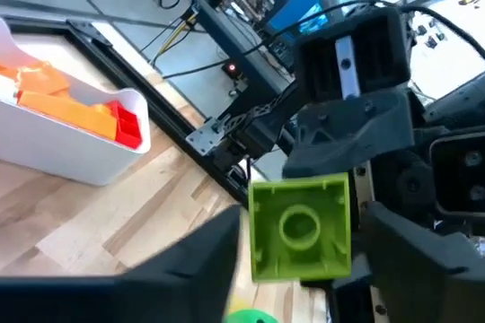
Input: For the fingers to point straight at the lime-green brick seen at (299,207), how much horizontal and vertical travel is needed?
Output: 0.1cm left, then 0.6cm up
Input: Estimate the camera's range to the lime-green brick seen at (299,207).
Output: 10.3cm
